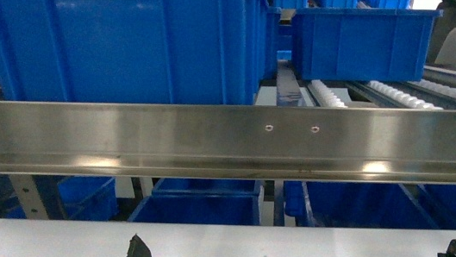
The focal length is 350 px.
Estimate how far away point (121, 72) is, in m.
0.417
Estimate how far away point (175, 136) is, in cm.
43.6
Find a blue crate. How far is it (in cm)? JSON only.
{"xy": [340, 44], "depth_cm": 85.6}
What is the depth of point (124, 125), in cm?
43.0
